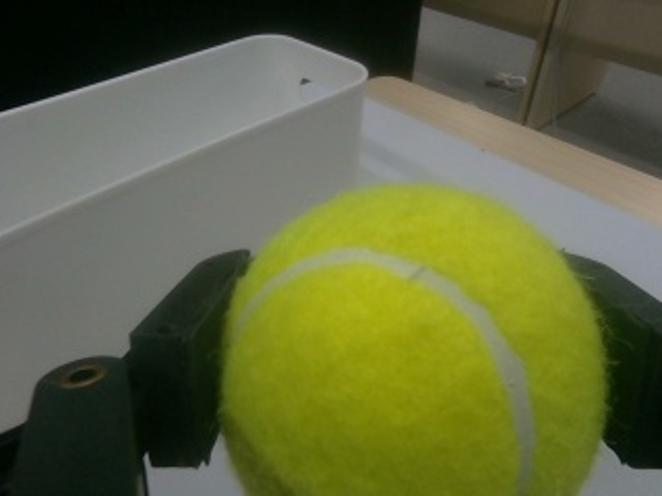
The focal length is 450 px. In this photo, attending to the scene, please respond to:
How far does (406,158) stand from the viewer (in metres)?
0.35

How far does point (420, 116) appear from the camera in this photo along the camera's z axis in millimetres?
451

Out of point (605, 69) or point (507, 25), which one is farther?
point (605, 69)

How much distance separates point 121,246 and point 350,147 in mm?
134

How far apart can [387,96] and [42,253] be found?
39.7 centimetres

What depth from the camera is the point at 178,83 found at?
266 millimetres

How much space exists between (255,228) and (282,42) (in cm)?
13.0

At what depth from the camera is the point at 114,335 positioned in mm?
210

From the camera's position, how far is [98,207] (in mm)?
172

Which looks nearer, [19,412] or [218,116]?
[19,412]

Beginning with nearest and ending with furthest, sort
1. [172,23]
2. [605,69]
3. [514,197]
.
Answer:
[514,197] → [172,23] → [605,69]

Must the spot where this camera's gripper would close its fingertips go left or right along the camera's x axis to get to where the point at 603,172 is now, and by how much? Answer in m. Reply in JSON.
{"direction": "right", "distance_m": 0.216}

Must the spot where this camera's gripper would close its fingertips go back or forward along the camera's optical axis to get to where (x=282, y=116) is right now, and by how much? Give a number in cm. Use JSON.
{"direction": "forward", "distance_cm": 9.9}

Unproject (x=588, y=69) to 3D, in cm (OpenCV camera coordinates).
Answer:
(103.4, -71.9, 173.4)

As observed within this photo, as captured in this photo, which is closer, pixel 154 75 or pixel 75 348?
pixel 75 348

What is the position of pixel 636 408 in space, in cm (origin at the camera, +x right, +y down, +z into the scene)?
(4.8, 2.5, 6.7)

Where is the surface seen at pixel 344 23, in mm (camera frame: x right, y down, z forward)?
(39, -622, 1240)

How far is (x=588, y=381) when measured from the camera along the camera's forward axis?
0.180 ft

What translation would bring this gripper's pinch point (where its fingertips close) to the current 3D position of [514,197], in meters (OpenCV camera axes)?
(0.115, -0.043, 0.201)

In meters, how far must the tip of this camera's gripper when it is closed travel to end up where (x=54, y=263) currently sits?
0.13

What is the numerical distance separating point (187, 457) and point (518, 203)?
0.29m

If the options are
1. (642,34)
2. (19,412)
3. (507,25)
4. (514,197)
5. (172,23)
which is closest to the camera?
(19,412)

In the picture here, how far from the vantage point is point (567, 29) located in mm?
1412

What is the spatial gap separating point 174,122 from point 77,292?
12.8cm

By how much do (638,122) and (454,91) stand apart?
2.482 feet

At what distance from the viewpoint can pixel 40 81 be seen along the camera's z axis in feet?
2.92

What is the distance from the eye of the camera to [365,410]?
4.9 centimetres
